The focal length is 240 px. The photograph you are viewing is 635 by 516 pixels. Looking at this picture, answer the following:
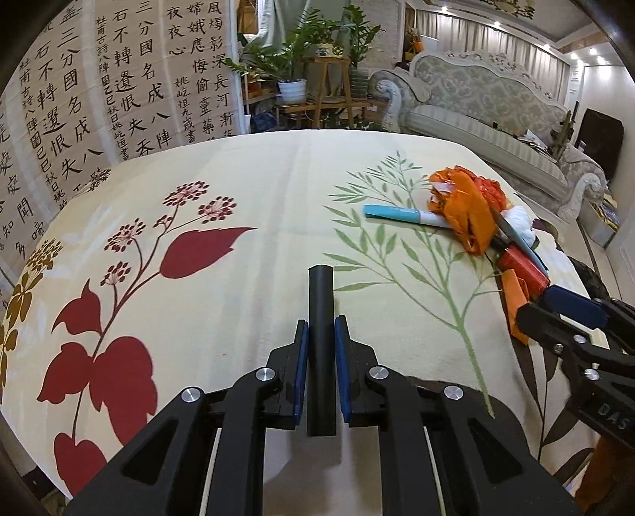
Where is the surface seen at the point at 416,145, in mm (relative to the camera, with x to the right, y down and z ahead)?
(158, -201, 344)

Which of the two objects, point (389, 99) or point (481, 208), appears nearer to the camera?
point (481, 208)

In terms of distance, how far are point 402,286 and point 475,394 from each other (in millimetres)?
88

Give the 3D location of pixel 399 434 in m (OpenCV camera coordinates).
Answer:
(0.021, 0.044, 0.051)

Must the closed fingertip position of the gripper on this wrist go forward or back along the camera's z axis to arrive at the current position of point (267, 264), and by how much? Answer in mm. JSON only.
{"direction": "forward", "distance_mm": 40}

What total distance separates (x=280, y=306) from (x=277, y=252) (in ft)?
0.156

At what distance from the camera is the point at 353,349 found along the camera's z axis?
0.094 m

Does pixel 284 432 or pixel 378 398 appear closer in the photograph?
pixel 378 398

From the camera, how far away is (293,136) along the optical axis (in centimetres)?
35.2

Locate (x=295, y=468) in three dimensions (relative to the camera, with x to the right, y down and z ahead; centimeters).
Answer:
(-1.2, 9.6, 8.6)

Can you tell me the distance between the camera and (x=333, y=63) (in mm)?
1027

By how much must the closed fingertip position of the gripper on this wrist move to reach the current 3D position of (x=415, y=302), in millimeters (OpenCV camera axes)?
(62, -12, 20)

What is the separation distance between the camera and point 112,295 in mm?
146

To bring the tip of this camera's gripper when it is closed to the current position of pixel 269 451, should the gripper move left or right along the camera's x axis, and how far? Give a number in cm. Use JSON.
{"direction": "left", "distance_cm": 2.4}

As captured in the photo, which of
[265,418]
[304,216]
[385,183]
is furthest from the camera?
[385,183]

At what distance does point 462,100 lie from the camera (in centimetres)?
143.1

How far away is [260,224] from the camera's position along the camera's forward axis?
7.88 inches

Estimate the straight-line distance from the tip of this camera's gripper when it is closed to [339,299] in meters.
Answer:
0.029

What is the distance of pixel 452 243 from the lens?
0.619ft

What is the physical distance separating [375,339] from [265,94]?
1.520 meters

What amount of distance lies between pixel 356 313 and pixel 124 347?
16.1 centimetres

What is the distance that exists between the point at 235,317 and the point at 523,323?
176 mm

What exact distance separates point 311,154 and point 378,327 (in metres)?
0.249

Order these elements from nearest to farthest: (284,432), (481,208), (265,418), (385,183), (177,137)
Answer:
(265,418) < (284,432) < (481,208) < (385,183) < (177,137)

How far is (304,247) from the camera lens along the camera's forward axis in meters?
0.182

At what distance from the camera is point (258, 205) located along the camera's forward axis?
219 mm

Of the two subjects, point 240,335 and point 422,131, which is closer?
point 240,335
